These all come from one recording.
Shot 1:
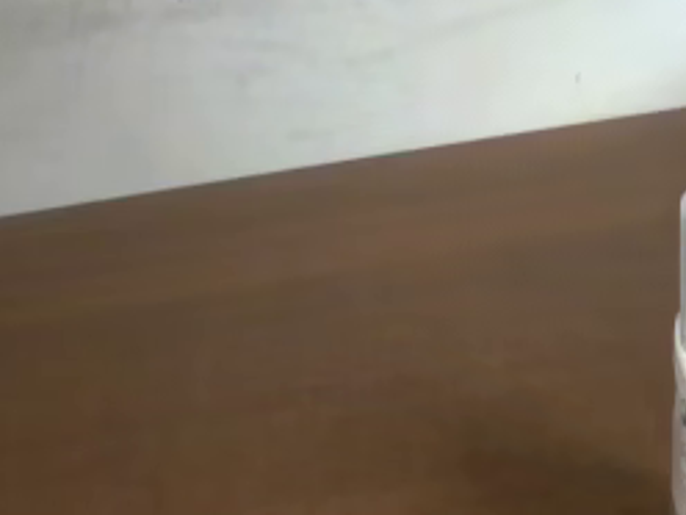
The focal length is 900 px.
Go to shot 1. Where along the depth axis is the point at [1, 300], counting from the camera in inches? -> 21.5
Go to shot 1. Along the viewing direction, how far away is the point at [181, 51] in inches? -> 23.7
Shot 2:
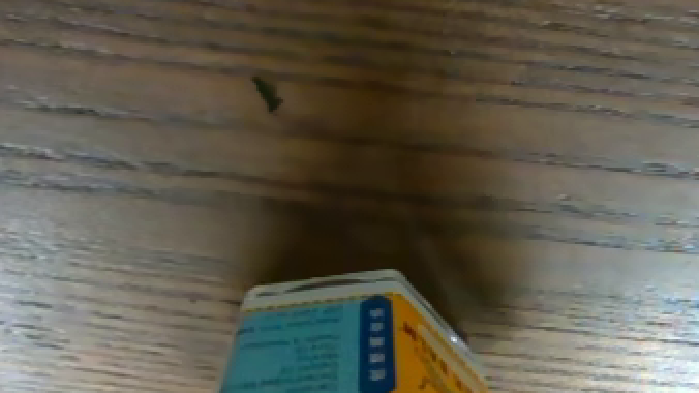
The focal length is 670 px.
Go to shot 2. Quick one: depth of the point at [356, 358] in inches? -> 3.1
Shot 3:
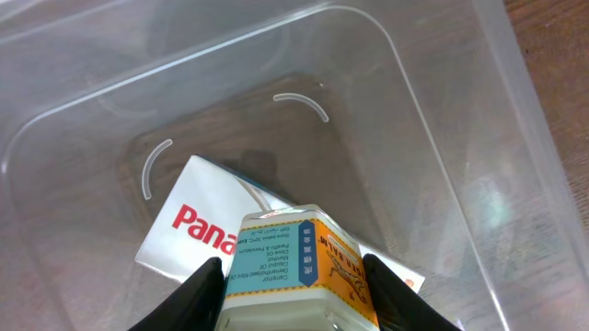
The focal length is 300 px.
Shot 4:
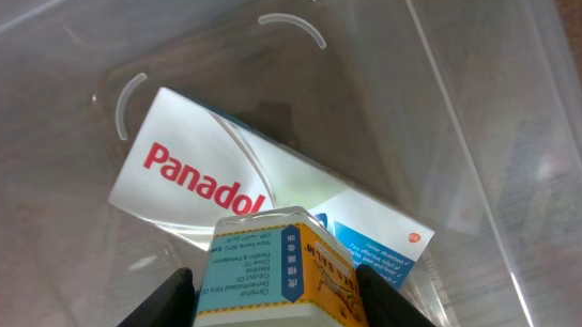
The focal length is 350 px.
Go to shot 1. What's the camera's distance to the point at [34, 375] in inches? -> 18.3
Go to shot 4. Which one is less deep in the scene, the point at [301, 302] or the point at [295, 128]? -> point at [301, 302]
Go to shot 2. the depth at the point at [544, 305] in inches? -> 4.1
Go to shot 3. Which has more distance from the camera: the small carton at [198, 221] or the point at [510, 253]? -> point at [510, 253]
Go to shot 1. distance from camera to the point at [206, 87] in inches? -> 24.1
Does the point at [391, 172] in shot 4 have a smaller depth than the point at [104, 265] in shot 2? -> No
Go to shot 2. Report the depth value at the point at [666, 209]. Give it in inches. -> 3.8
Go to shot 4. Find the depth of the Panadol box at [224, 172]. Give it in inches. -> 5.2
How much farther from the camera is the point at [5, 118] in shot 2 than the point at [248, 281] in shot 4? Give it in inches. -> 0.9
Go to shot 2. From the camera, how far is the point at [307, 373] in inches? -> 3.1
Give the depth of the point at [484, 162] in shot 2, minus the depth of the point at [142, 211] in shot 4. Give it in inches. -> -1.5
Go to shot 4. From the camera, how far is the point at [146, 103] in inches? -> 6.1
